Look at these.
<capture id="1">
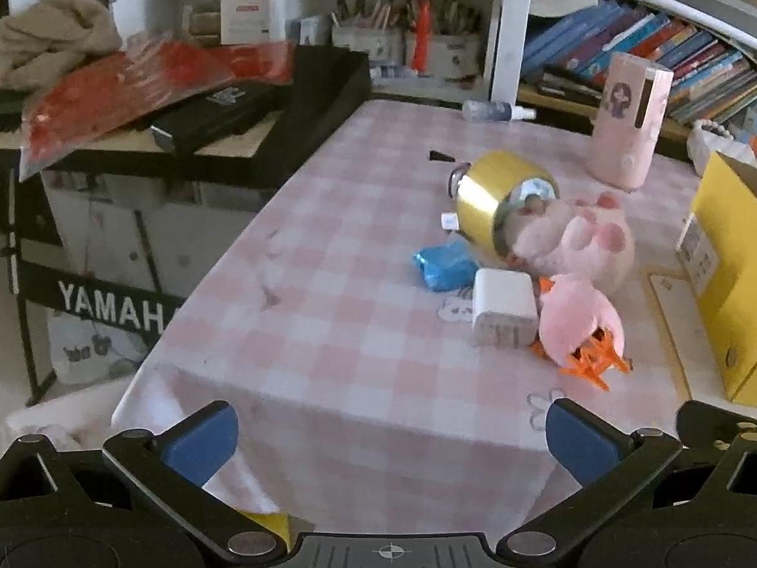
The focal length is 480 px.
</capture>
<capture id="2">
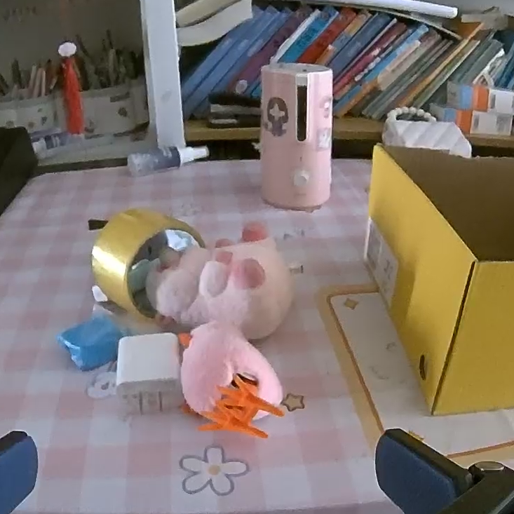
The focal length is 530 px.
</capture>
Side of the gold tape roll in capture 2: left.
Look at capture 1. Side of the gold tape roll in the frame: right.
